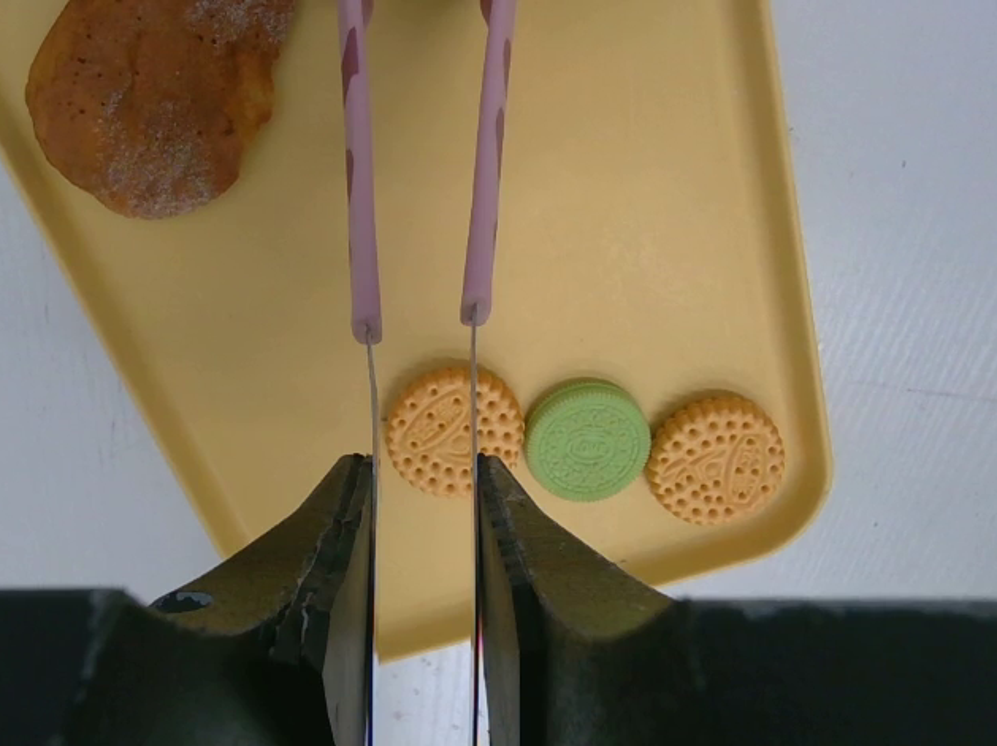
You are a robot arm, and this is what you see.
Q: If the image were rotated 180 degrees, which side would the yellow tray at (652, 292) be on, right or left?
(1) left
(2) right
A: 1
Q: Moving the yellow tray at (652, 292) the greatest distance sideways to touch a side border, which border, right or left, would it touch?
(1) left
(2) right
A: 1
